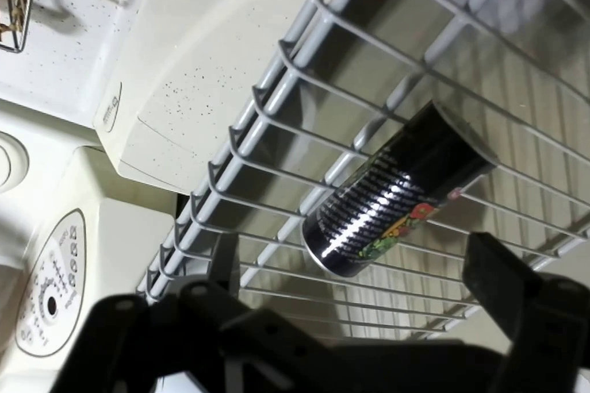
(1) From end to end, how long is the black bottle? A rough figure will do.
Solution: ~4 in
(2) What depth does the camera see the black bottle at? A rough figure will do.
Solution: ~7 in
(3) width check, the black bottle vs 3 in: is it wider
Yes or no?
Solution: no
